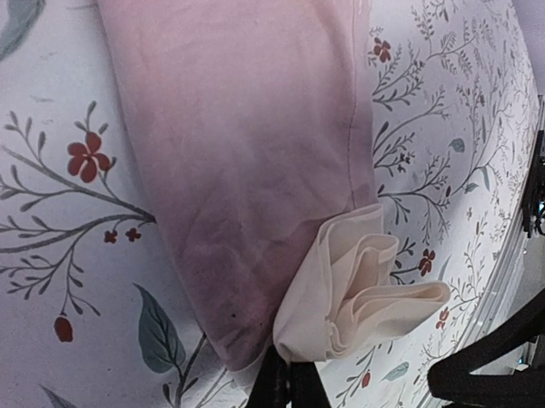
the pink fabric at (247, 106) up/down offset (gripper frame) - Up 3 inches.
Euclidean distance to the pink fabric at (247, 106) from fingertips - 3 inches.
